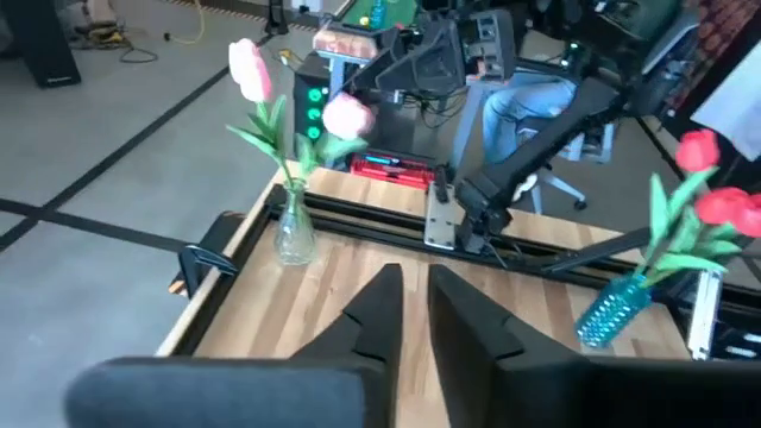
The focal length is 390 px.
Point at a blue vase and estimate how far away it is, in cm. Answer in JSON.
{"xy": [622, 301], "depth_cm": 53.2}
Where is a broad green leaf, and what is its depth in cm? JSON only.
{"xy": [672, 262], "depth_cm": 43.7}
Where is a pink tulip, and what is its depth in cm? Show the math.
Pixel: (250, 73)
Edges: (235, 43), (264, 100)
Size in pixels = √((264 - 235)² + (100 - 43)²) = 64 px
Real size ≈ 6.8 cm
Distance = focal length · real size / size in pixels = 390 · 6.8 / 64 = 41.4 cm
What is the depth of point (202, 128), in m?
2.457
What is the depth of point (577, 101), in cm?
59.8
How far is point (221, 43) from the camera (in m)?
3.526
